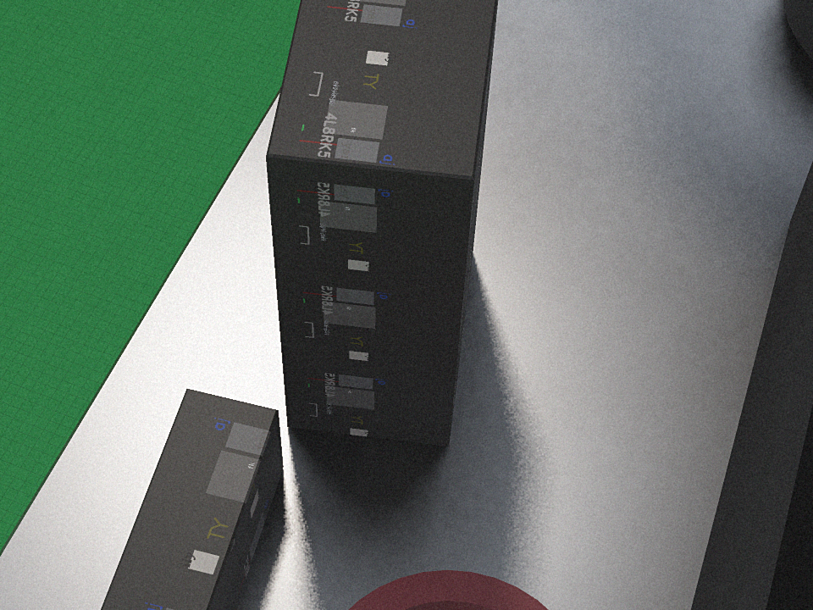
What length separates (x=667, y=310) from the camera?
2.199 ft

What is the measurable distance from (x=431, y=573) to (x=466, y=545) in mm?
36

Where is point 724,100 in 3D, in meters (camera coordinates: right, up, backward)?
(0.147, 0.095, -0.736)

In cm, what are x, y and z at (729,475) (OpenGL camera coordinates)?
(12.2, -6.5, -60.1)

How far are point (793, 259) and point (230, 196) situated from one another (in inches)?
9.70

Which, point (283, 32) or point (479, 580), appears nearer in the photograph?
point (479, 580)

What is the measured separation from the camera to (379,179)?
1.621ft

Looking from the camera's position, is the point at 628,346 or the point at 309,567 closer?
the point at 309,567

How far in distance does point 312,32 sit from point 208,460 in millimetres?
160

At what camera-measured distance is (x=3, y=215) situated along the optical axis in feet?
6.07

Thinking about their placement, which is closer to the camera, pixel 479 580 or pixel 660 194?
pixel 479 580

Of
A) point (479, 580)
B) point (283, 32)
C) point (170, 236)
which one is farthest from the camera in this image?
point (283, 32)

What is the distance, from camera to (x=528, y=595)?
572 millimetres

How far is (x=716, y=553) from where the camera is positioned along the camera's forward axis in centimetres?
55.1

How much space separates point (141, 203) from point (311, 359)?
1313 mm

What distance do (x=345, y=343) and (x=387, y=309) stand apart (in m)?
0.03

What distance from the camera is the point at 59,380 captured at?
68.06 inches

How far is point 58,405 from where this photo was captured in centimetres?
171.2

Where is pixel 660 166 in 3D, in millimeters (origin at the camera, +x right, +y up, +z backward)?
(114, 62, -713)

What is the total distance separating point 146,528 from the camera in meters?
0.56

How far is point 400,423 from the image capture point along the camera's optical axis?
2.034 ft

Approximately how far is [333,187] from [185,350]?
0.580ft

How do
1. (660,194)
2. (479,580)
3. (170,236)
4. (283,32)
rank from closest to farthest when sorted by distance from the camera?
(479,580) < (660,194) < (170,236) < (283,32)
